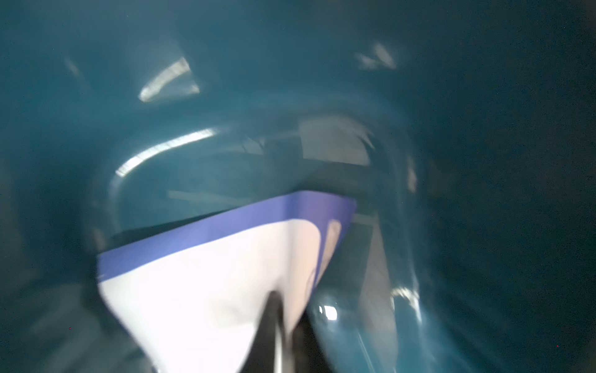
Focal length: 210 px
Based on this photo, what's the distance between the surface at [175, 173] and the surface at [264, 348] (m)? 0.063 m
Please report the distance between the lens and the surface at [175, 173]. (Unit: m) 0.080 m
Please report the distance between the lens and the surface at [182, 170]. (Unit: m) 0.079 m
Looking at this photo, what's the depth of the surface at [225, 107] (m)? 0.071 m
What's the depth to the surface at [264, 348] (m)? 0.060 m
